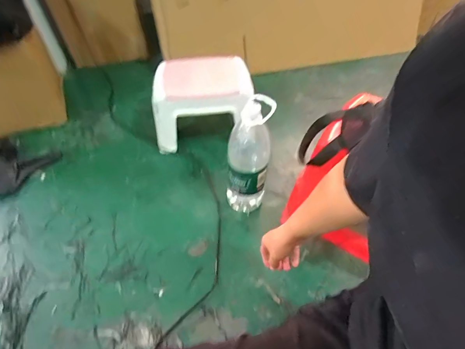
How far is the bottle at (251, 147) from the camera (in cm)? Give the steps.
Edges: (257, 93), (241, 212)
Actual span ≈ 29.7 cm
Span in the image = √((257 − 241)² + (212 − 93)²) = 120 px
Focal length ≈ 300 px
Distance from the camera = focal length × actual span / span in the image = 300 × 29.7 / 120 = 74.2 cm
